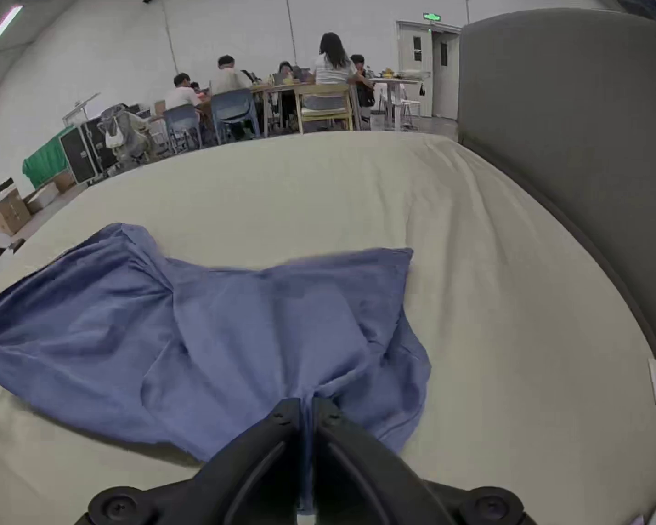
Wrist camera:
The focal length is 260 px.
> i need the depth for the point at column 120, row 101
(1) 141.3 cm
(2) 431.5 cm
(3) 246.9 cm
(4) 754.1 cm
2
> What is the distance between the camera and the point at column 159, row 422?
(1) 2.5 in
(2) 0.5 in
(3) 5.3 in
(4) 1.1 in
3
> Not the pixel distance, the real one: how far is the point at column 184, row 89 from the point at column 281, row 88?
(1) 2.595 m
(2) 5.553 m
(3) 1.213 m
3
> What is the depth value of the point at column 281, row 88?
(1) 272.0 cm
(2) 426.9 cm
1
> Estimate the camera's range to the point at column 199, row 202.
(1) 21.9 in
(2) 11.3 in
1
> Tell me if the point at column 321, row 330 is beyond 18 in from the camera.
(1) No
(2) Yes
1
